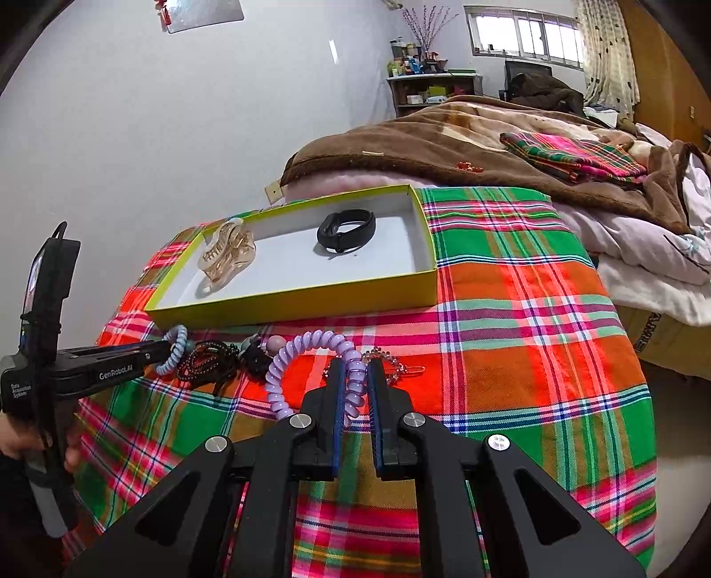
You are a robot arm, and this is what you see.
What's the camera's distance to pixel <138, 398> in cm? 18.2
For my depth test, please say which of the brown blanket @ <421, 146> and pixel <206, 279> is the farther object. brown blanket @ <421, 146>
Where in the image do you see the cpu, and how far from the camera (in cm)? Not in frame
